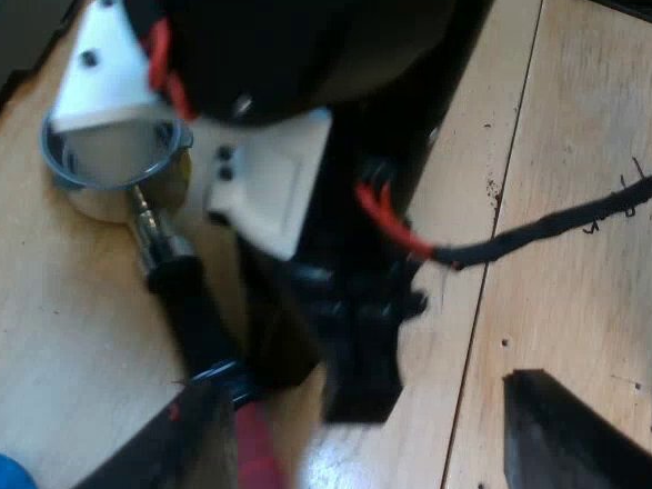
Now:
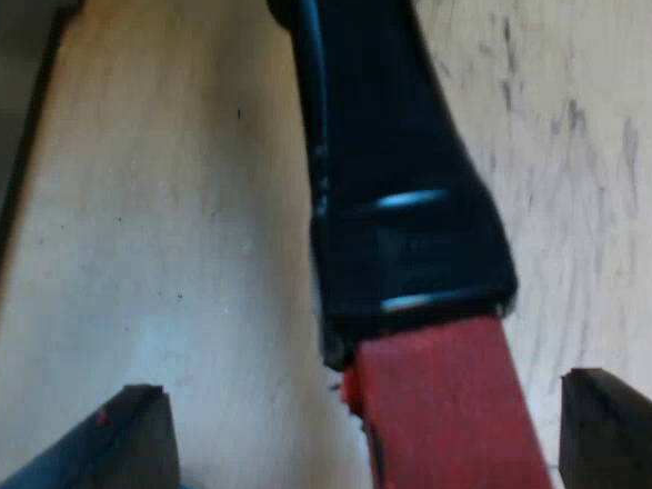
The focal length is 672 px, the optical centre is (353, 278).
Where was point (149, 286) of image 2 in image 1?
[34, 299]
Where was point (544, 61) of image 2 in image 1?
hidden
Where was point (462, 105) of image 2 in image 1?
hidden
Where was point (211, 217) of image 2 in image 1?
[101, 254]
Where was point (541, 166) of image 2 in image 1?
hidden
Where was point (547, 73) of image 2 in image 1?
hidden
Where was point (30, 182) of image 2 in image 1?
out of view
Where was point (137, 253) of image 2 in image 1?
[31, 272]
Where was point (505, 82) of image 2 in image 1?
hidden
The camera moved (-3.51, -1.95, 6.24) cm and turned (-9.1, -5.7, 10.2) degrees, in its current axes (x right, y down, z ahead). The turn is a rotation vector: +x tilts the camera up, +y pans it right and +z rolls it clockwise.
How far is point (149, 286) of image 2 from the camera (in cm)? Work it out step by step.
In image 1: (34, 299)
Lens distortion: small
Corrected for the turn = (34, 299) rotated by (9.1, 5.7, -10.2) degrees = (111, 242)
Parallax in y = 242 - 286 = -44 px
Pixels from centre = 242 - 278 = -36 px
Depth = (focal length * move down - pixels from centre * move ahead) / parallax = (672 * (-1.95) - (-36) * 6.24) / (-44) = (-1310.4 - (-224.64)) / (-44) = -1085.76 / (-44) = 24.7 cm
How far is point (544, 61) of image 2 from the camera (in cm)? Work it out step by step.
In image 1: hidden, so can't triangulate
Estimated depth: about 27.6 cm
